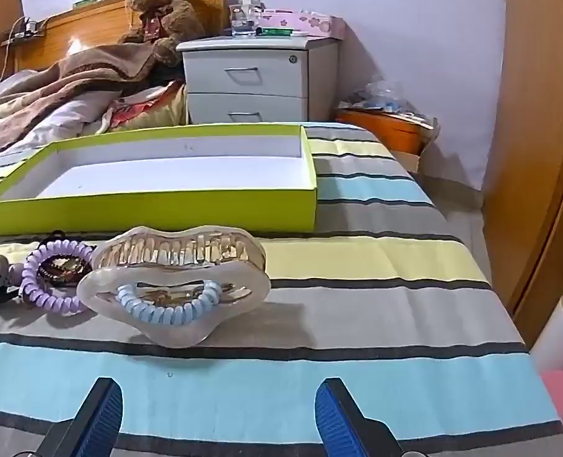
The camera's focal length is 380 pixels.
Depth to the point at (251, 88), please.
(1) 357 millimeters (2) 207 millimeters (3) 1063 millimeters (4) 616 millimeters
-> (3)
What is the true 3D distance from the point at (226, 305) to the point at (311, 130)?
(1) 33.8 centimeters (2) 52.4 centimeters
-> (1)
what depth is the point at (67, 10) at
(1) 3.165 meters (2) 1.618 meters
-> (2)
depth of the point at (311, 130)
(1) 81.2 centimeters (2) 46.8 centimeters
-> (2)
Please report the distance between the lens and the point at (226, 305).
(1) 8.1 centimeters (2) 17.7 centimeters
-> (2)
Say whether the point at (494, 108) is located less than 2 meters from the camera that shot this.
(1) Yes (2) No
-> (1)
